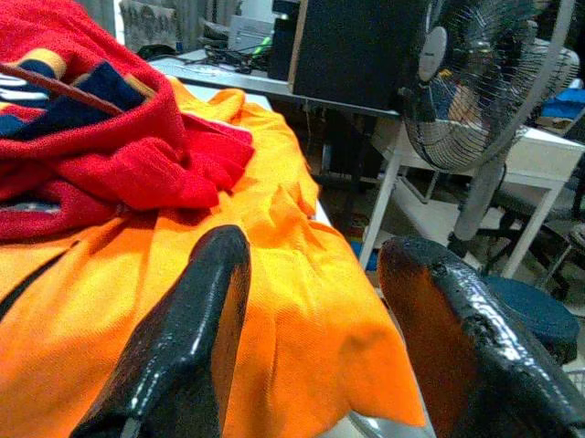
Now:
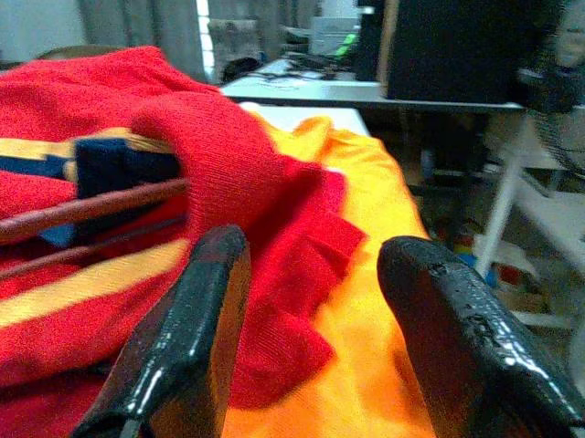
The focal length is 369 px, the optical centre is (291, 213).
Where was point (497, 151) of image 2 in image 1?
[382, 152]
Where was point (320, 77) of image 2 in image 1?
[236, 70]
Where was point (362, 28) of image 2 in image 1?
[276, 32]
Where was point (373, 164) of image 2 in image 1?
[276, 132]
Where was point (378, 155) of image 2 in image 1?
[281, 126]
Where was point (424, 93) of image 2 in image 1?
[325, 93]
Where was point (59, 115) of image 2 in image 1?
out of view
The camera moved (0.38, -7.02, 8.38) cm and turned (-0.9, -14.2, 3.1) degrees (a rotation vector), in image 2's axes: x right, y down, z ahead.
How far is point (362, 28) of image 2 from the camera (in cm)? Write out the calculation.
Same point in image 1: (276, 32)
Lens distortion: small
With the camera's turn undone = (276, 32) rotated by (0.9, 14.2, -3.1) degrees = (358, 20)
Parallax in y = 20 − 28 = -8 px, too small to triangulate
Depth ≈ 104.3 cm
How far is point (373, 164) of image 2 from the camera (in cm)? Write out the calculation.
Same point in image 1: (276, 132)
Lens distortion: small
With the camera's turn undone = (276, 132) rotated by (0.9, 14.2, -3.1) degrees = (364, 123)
Parallax in y = 123 − 164 = -41 px
Pixels from centre = 123 − 213 = -90 px
Depth = (focal length × move down − pixels from centre × move ahead) / parallax = (369 × (-7.02) − (-90) × 8.38) / (-41) = (-2590.38 − (-754.2)) / (-41) = -1836.18 / (-41) = 44.8 cm
